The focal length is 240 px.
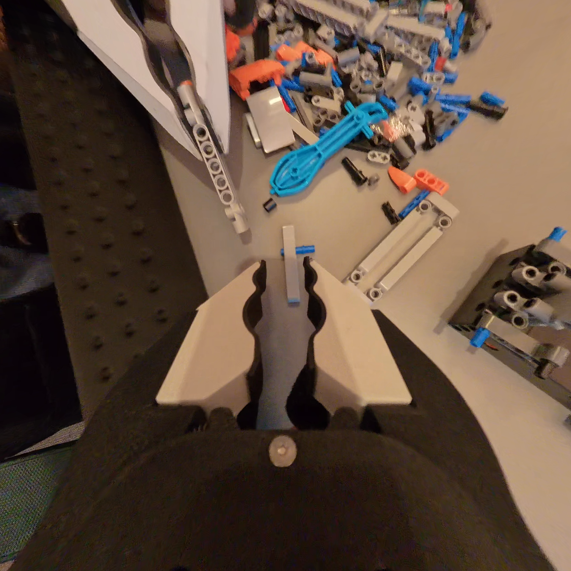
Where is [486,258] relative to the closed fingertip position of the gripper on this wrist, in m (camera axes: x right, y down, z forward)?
(0.130, -0.003, 0.002)

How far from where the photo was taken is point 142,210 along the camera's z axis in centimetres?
16.9

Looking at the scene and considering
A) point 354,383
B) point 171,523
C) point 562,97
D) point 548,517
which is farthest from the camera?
point 562,97

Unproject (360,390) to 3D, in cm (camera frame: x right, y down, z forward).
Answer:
(2.0, 2.9, 6.5)

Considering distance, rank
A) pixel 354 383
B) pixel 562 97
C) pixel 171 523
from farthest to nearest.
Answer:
pixel 562 97, pixel 354 383, pixel 171 523

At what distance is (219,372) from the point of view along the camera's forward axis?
6.9 centimetres

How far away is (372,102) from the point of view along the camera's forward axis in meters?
0.173

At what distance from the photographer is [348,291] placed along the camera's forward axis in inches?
4.12

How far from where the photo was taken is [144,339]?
15.4cm

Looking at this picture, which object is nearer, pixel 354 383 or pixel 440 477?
pixel 440 477

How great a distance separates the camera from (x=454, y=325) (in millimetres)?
147

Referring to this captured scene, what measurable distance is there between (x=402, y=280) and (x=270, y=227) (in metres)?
0.099

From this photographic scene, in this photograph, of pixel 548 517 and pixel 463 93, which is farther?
pixel 463 93

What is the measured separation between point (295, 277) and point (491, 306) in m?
0.111

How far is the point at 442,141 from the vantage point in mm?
170

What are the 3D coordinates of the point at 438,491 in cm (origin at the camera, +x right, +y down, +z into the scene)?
(2.8, 3.8, 4.4)

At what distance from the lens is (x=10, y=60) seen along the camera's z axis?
0.673 ft

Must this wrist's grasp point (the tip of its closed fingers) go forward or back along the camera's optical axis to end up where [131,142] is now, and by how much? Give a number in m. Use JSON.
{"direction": "forward", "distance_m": 0.027}

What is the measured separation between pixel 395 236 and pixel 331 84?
126mm

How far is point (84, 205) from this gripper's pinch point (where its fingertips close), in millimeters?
155

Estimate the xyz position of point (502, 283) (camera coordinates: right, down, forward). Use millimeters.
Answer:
(117, -1, 129)

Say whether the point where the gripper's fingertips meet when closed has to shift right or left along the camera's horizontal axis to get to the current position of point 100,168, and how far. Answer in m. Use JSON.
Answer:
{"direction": "left", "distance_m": 0.138}

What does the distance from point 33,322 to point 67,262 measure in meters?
0.048

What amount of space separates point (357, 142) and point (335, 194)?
1.59 inches

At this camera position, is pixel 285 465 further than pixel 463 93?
No

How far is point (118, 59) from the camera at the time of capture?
0.342ft

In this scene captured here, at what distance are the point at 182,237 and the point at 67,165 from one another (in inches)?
4.21
